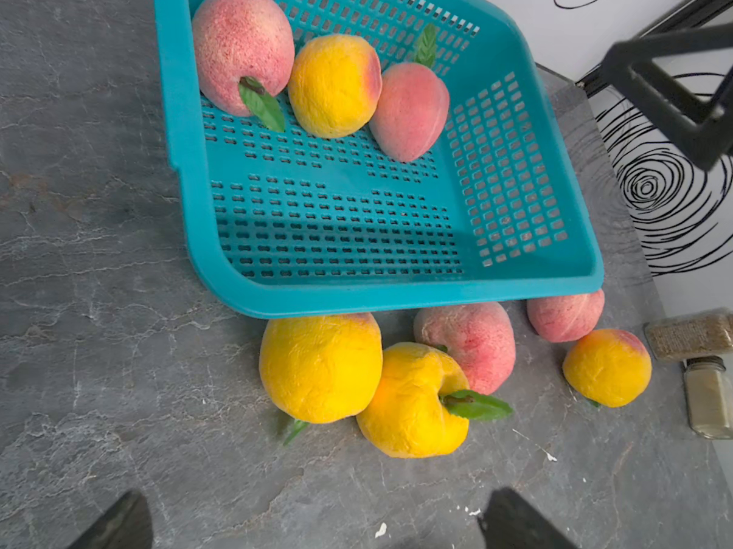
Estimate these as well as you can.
If the turquoise basket at (322, 227) is your reference, is the plain yellow toy peach at (334, 82) up or down in this image?
a: down b: up
-> b
Would the fingertips undershoot the plain yellow toy peach at (334, 82) if the gripper advanced 0.2 m?
a: No b: Yes
-> b
From what you can see on screen, is the pink peach at (241, 30) up or down from the turquoise basket at (322, 227)?
a: up b: down
-> a
is the gripper right of the plain yellow toy peach at (334, 82)?
a: No b: Yes
-> a
Would a 0.2 m advance along the gripper axis leave the fingertips short of the level of the turquoise basket at (322, 227)?
a: No b: Yes
-> b
Is the pink peach at (241, 30) left or right of the fingertips from this viewpoint?
a: right b: left
-> b
